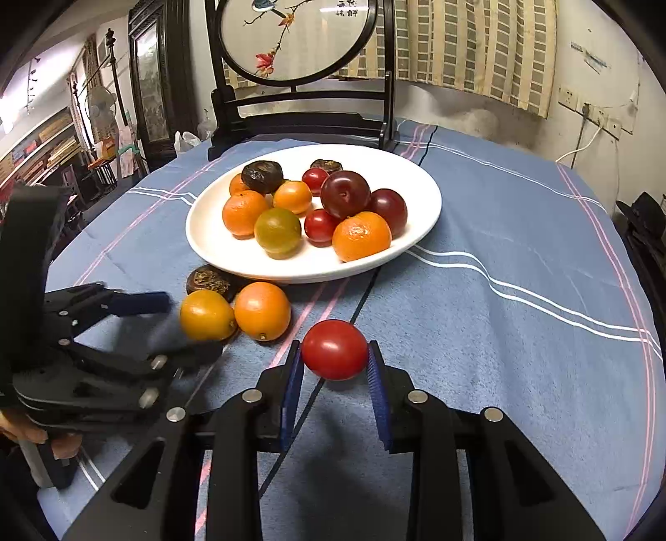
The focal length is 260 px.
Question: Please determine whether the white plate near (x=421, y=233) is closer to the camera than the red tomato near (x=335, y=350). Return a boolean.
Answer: false

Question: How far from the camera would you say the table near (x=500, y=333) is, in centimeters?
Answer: approx. 15.4 centimeters

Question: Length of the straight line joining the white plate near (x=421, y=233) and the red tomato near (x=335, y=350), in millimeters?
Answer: approx. 113 millimeters

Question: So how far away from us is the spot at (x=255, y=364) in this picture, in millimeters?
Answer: approx. 157 millimeters

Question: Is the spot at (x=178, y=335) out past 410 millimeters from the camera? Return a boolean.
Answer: false

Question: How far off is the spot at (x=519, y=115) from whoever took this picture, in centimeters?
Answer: approx. 63.0 centimeters

